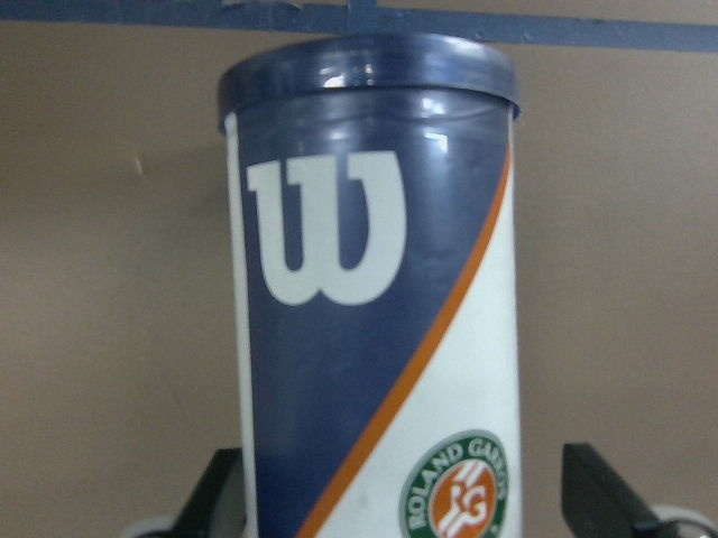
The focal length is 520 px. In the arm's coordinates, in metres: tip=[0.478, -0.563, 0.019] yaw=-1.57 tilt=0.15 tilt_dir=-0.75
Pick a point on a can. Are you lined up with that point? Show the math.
Can: at (370, 161)
Where the gripper would land: (389, 436)
Error right in the picture ≈ -0.014 m
Error up in the picture ≈ 0.079 m
Picture right, in the arm's axes = (cos(yaw), sin(yaw)) = (cos(-1.57), sin(-1.57)) = (0.001, -1.000)
Picture up, in the arm's axes = (-sin(yaw), cos(yaw)) = (1.000, 0.001)
Move = error right × picture right + error up × picture up = -0.014 × (0.001, -1.000) + 0.079 × (1.000, 0.001) = (0.079, 0.014) m
Goal = tip + move = (0.478, -0.563) + (0.079, 0.014) = (0.557, -0.549) m
Distance to move = √(0.079² + 0.014²) = 0.080 m
Lined up (within 0.02 m)? 0.080 ≥ 0.02, so no
